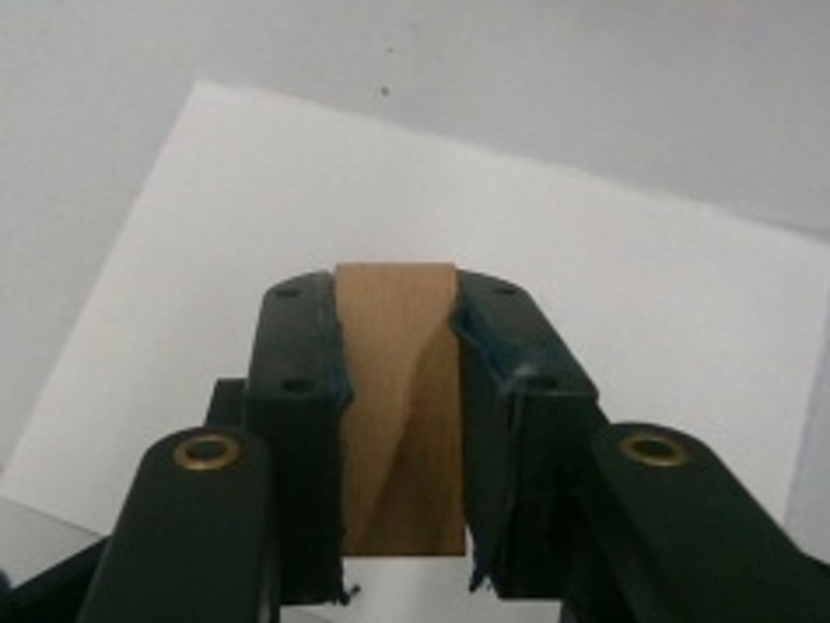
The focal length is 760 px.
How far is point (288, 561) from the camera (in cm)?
8.6
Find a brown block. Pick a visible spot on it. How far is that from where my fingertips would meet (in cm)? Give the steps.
Where the fingertips would meet: at (384, 356), depth ≈ 10.8 cm
Brown block: at (393, 295), depth ≈ 10.0 cm
Ahead = object depth - fingertip depth = 10.0 - 10.8 = -0.8 cm
Right of the fingertips ≈ 0.1 cm
Down from the fingertips ≈ -0.8 cm
Distance = √(ahead² + right² + down²) = √((-0.8)² + 0.1² + (-0.8)²) = 1.1 cm
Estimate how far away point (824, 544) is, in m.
0.141
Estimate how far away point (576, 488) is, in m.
0.083
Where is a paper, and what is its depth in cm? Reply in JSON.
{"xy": [681, 292], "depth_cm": 15.7}
